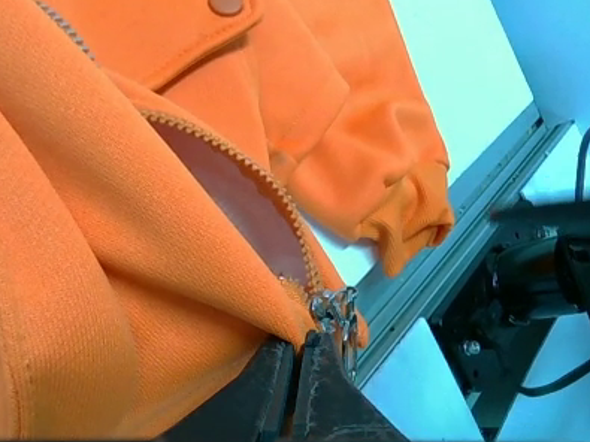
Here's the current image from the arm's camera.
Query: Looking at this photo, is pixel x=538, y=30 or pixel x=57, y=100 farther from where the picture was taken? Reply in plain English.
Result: Probably pixel x=538, y=30.
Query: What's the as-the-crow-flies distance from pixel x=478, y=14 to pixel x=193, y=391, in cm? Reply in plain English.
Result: Just about 54.1cm.
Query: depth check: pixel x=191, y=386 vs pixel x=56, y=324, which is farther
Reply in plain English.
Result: I think pixel x=191, y=386.
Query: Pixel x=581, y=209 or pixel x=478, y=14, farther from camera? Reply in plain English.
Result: pixel x=478, y=14
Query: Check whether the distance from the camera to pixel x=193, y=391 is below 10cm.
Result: no
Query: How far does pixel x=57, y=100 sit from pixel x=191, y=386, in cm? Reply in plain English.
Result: Approximately 6.9cm.
